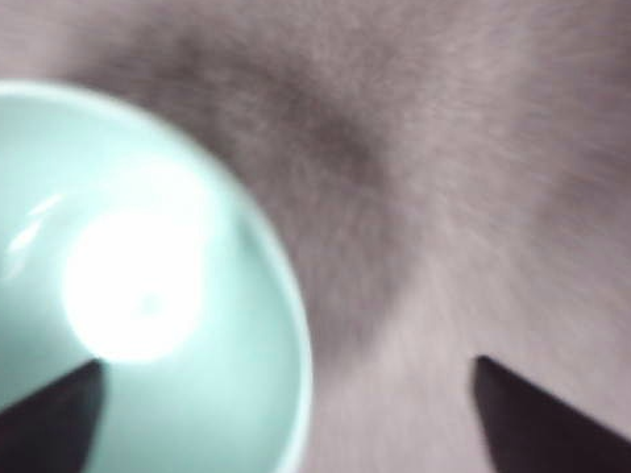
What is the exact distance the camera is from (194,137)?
16.8 cm

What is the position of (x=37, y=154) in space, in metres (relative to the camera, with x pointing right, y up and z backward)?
(-0.069, 0.020, -0.146)

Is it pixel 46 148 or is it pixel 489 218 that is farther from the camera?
pixel 489 218

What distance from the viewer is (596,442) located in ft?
0.290

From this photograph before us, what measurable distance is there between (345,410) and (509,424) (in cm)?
8.1

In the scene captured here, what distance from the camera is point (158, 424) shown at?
0.564 ft

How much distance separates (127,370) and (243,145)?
0.259ft

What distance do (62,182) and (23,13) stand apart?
0.050 metres

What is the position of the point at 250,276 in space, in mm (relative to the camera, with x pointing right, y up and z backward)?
(-18, -11, -167)

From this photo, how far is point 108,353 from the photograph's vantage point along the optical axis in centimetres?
18.4

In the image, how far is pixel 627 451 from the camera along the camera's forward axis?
0.283ft

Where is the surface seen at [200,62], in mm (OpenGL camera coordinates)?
(-32, 48, -163)

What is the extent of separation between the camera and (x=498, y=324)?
0.172 metres

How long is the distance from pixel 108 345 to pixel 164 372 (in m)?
0.020

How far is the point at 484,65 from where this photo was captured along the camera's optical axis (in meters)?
0.156

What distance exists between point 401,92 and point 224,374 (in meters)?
0.092

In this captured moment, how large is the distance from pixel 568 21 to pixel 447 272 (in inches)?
2.80

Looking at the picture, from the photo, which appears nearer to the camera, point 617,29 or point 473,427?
point 617,29

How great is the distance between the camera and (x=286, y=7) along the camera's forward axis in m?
0.157

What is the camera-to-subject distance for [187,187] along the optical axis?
164 mm

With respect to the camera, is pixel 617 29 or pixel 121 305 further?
pixel 121 305
